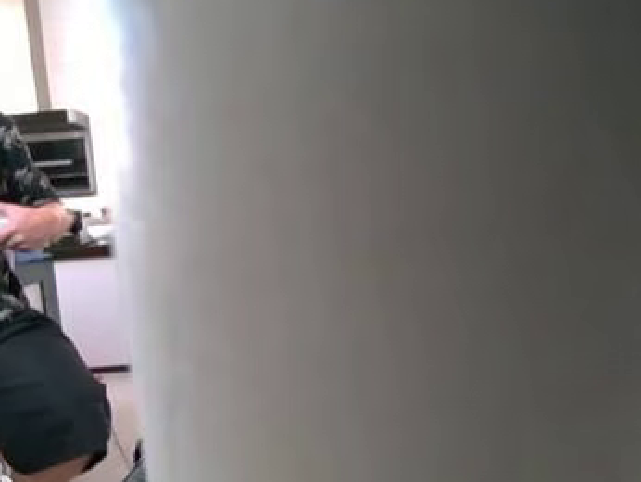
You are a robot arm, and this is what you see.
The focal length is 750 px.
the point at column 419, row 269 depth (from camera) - 4 cm
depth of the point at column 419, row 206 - 4 cm
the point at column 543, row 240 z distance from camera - 4 cm
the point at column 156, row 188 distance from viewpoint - 5 cm
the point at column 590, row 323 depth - 4 cm
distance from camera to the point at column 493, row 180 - 4 cm
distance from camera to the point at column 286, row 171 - 4 cm
